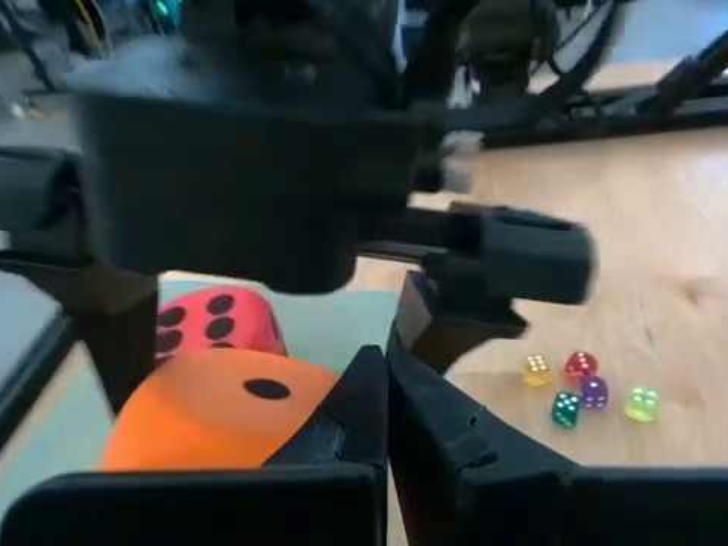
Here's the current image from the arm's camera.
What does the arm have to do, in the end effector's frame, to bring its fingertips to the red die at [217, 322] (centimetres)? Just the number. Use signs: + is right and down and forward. (-7.5, 5.6, 14.2)
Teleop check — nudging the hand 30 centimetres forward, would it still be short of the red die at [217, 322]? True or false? False.
